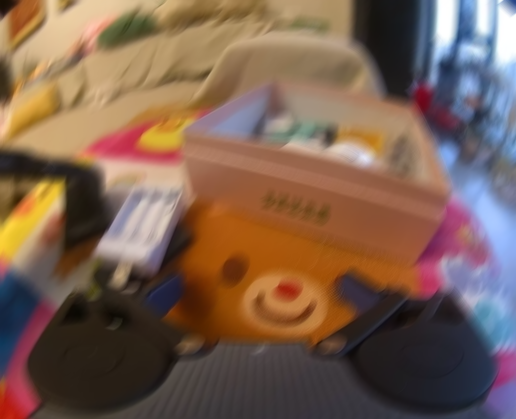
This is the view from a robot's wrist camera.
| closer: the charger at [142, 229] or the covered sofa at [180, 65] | The charger. |
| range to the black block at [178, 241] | 6.7 in. |
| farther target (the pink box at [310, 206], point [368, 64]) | Point [368, 64]. |
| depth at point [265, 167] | 6.3 in. |
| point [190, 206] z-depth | 8.2 in. |
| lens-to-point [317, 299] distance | 5.7 in. |
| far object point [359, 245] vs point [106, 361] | Point [359, 245]. |
